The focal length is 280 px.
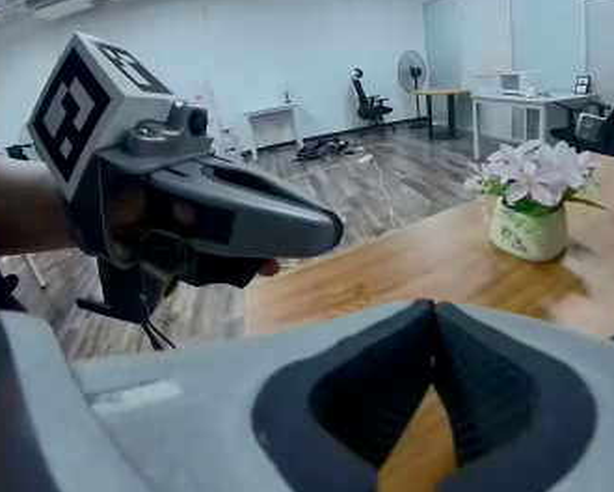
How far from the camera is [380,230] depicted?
2.01m

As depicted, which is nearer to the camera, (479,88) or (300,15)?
(479,88)

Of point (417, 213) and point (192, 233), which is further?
point (417, 213)

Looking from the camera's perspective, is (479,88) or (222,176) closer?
(222,176)

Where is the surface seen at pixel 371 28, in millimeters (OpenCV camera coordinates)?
(831, -3724, 3923)

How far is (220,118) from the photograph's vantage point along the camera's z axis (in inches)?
176.71

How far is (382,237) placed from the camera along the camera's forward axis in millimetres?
533

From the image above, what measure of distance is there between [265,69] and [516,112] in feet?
13.04

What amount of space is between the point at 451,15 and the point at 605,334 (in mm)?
5035

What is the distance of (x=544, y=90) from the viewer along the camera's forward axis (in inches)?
66.84

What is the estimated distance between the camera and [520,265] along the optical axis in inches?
13.64

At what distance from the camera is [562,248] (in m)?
0.32

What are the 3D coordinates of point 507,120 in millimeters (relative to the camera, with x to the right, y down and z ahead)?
(2637, -1642, 2867)

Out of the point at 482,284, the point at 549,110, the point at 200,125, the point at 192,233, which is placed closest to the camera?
the point at 192,233

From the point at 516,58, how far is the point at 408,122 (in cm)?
251.9

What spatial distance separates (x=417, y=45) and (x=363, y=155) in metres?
2.71

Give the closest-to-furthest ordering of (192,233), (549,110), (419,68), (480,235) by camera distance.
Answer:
(192,233) < (480,235) < (549,110) < (419,68)

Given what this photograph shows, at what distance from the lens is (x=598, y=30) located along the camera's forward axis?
1.14m

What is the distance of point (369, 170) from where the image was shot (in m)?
3.11

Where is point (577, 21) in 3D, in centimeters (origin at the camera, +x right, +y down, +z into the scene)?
(257.1, -220.7, 129.8)

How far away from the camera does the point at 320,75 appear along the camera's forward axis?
428.4 centimetres

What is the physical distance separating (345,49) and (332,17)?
23.59 inches

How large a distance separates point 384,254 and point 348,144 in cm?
421.8
